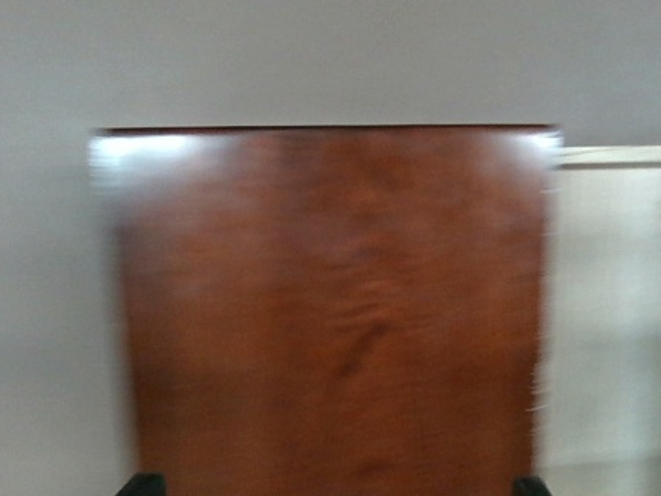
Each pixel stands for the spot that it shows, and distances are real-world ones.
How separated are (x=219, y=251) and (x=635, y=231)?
0.406 meters

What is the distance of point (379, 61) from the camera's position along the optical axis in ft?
1.751

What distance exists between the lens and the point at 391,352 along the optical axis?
13.64 inches

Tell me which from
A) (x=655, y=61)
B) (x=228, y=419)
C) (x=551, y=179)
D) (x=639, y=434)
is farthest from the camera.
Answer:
(x=639, y=434)

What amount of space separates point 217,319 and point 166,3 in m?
0.326

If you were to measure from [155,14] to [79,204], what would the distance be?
0.601ft

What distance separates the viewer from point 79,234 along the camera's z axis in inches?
22.27

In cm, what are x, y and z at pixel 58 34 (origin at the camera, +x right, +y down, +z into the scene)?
(-23.8, -18.7, 54.5)

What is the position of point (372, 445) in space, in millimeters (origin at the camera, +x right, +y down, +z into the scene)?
(26, 121, 354)

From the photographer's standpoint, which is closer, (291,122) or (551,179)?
(551,179)

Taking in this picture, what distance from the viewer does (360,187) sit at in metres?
0.335

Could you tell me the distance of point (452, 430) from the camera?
35.1 centimetres

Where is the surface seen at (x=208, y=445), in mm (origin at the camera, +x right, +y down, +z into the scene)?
(-74, 121, 359)

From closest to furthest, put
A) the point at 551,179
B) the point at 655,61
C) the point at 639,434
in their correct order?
1. the point at 551,179
2. the point at 655,61
3. the point at 639,434

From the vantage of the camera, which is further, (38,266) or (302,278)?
(38,266)

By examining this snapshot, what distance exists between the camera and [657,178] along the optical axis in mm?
534

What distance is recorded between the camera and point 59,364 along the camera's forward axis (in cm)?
58.2

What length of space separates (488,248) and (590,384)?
1.017 feet

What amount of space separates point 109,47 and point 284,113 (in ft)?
0.534

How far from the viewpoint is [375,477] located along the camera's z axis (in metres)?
0.356

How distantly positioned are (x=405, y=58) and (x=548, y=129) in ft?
0.768

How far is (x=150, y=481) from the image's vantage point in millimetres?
144

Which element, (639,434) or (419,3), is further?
(639,434)
